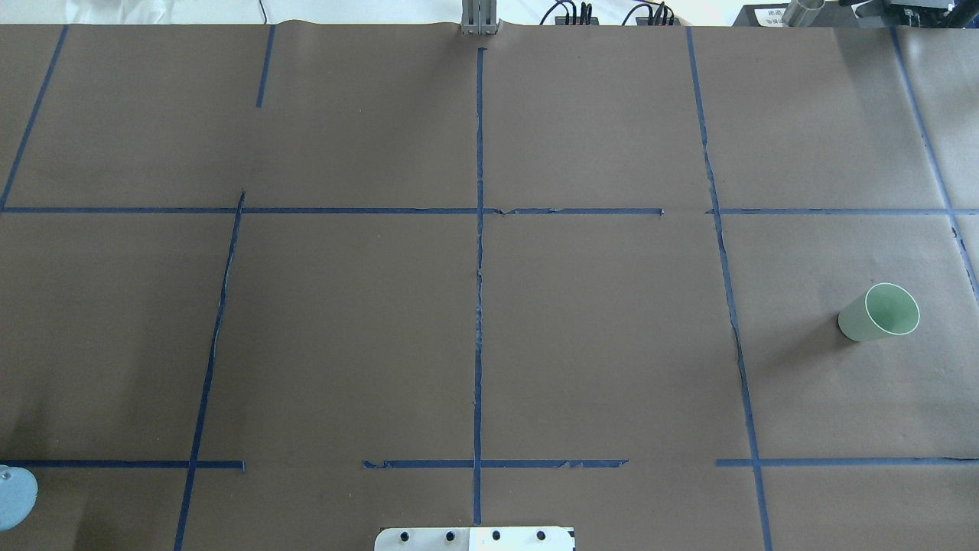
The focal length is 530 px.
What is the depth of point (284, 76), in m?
0.983
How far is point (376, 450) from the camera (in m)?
0.760
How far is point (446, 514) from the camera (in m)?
0.734
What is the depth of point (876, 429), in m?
0.781
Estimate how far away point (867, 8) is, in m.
1.193
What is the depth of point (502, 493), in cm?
74.0
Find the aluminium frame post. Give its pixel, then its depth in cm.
(478, 17), 98.8 cm
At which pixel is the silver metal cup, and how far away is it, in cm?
(798, 13), 107.6 cm
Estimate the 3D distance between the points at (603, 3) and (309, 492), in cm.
113.9
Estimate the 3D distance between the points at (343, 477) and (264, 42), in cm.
81.1
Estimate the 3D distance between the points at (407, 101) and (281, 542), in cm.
73.4
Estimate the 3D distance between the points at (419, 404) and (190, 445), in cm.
32.9
